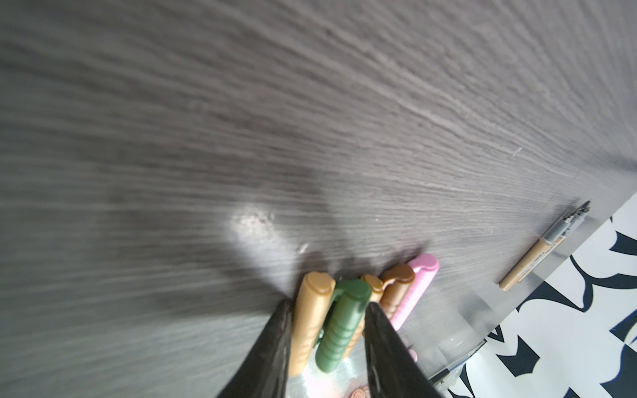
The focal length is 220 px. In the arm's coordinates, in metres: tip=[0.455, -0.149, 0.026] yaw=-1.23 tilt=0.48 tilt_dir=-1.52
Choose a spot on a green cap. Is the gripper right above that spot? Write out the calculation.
Green cap: pixel (344, 323)
Spot straight below the gripper: (324, 318)
Offset right in the image ≈ 0.009 m
Offset up in the image ≈ -0.008 m
Image right, in the arm's axes = (cos(yaw), sin(yaw)) = (cos(-1.23), sin(-1.23)) = (0.334, -0.942)
Image up, in the arm's axes = (-sin(yaw), cos(yaw)) = (0.942, 0.334)
Move = offset right · image right + offset up · image up = 0.009 · (0.334, -0.942) + (-0.008) · (0.942, 0.334) = (-0.005, -0.011) m
Target = tip + move = (0.455, -0.149) + (-0.005, -0.011) = (0.450, -0.160) m
Length of the move = √((-0.005)² + (-0.011)²) = 0.012 m
Lined up (within 0.02 m)? 0.012 < 0.02, so yes
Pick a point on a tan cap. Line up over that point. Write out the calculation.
Tan cap: pixel (312, 317)
Spot straight below the gripper: (324, 318)
Offset right in the image ≈ -0.005 m
Offset up in the image ≈ 0.004 m
Image right, in the arm's axes = (cos(yaw), sin(yaw)) = (cos(-1.23), sin(-1.23)) = (0.334, -0.942)
Image up, in the arm's axes = (-sin(yaw), cos(yaw)) = (0.942, 0.334)
Move = offset right · image right + offset up · image up = -0.005 · (0.334, -0.942) + 0.004 · (0.942, 0.334) = (0.002, 0.006) m
Target = tip + move = (0.455, -0.149) + (0.002, 0.006) = (0.457, -0.143) m
Length of the move = √(0.002² + 0.006²) = 0.006 m
Lined up before the move (within 0.02 m)? 0.006 < 0.02, so yes
